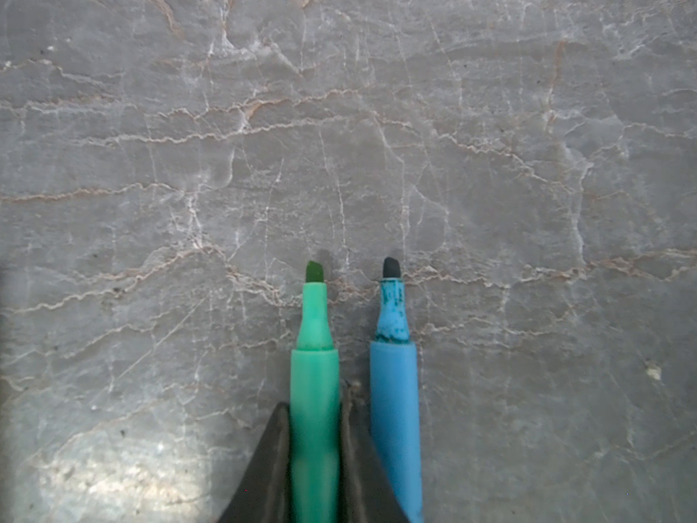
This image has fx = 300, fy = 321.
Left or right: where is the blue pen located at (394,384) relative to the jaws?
right
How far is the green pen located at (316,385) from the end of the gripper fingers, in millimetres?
16
